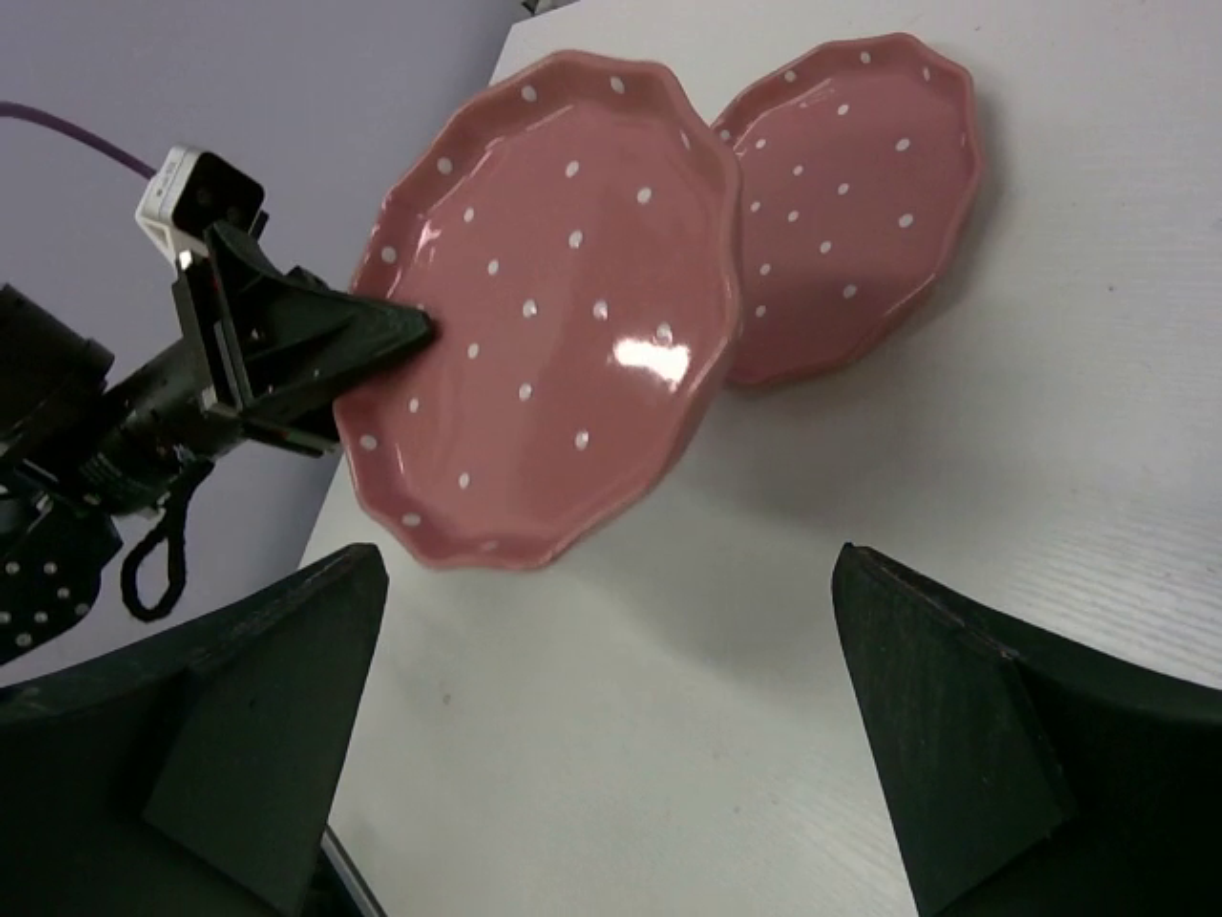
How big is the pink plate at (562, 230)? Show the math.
Actual size ≈ 18.5 cm
Edge pixels: (510, 566), (581, 53)
Apparent size = √((581 − 510)² + (566 − 53)²) = 518 px
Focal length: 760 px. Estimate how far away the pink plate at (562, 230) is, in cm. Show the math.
Distance = focal length × actual size / apparent size = 760 × 18.5 / 518 = 27.1 cm
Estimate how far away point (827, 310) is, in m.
0.365
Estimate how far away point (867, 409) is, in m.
0.347
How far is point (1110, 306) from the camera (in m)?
0.288
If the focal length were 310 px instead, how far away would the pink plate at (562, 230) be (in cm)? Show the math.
Distance = focal length × actual size / apparent size = 310 × 18.5 / 518 = 11.1 cm
